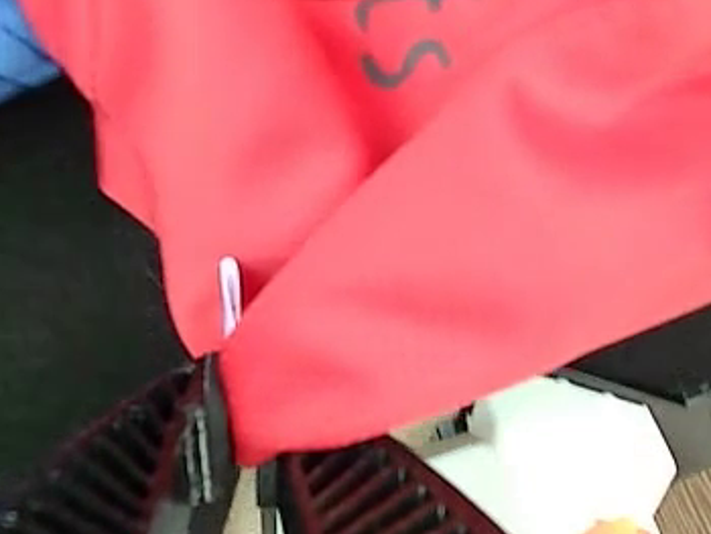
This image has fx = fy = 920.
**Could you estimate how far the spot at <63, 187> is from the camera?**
16.1 cm.

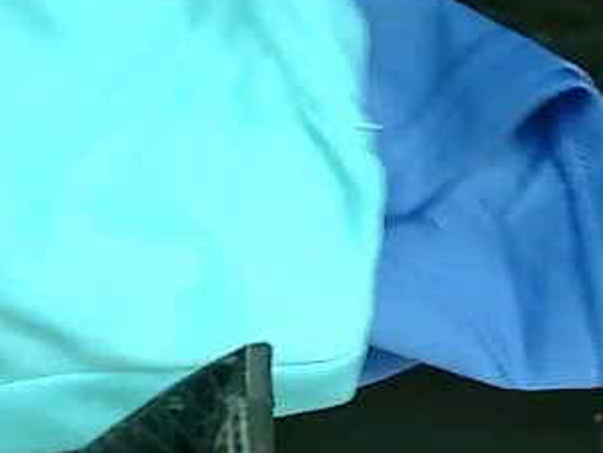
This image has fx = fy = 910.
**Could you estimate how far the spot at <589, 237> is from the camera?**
21.7 cm.

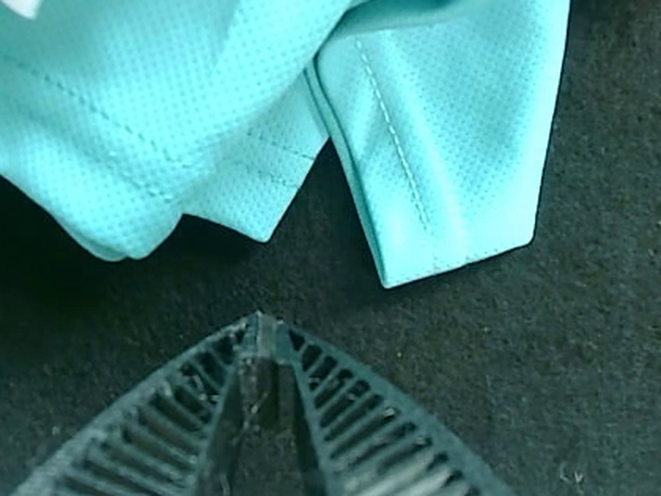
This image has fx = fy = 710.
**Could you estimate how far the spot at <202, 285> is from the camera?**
16.0 cm.

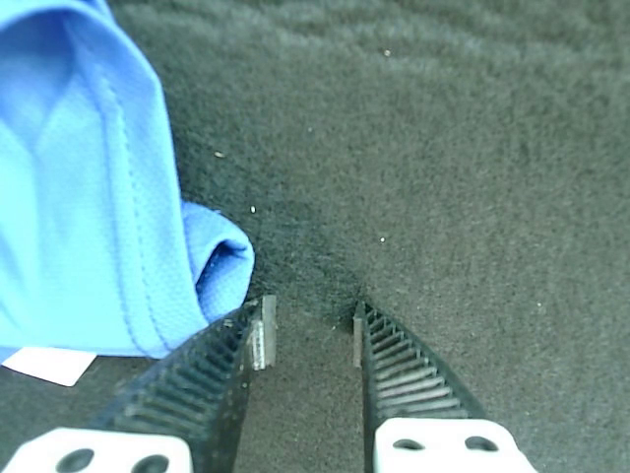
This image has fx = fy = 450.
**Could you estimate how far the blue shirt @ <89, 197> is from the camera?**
11.6 cm.

